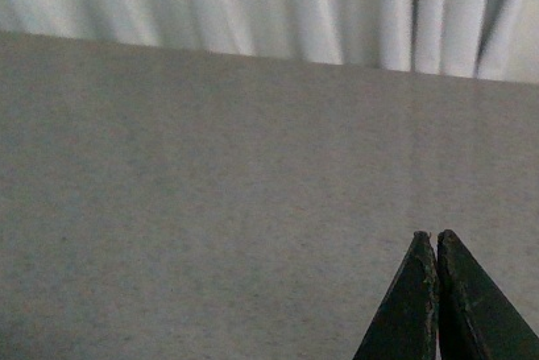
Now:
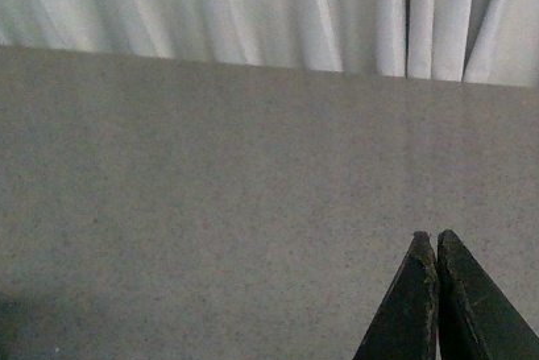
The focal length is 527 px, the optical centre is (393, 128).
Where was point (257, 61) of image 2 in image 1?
[250, 50]
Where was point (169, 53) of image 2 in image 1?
[155, 41]
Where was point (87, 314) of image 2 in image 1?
[50, 356]
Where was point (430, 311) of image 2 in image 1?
on the gripper
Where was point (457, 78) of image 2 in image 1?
[469, 74]
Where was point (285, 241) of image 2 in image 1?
[277, 268]
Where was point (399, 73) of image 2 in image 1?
[405, 66]
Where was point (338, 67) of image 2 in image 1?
[337, 58]
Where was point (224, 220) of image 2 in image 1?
[210, 241]
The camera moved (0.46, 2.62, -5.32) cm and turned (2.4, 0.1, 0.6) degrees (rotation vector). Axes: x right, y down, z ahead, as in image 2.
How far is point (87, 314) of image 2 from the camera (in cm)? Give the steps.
Same point in image 1: (50, 356)
Lens distortion: small
With the camera's turn undone = (50, 356) rotated by (-2.4, -0.1, -0.6) degrees = (45, 387)
Disparity in y = 387 - 314 = 73 px
Pixels from centre = 387 - 128 = 259 px
Depth = (focal length * move down - pixels from centre * move ahead) / disparity = (527 * 2.62 - 259 * (-5.32)) / 73 = (1380.74 - (-1377.88)) / 73 = 2758.62 / 73 = 37.8 cm
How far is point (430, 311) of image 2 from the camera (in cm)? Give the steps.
Same point in image 1: it moves with the camera, so can't triangulate
Depth by eye: about 7.6 cm
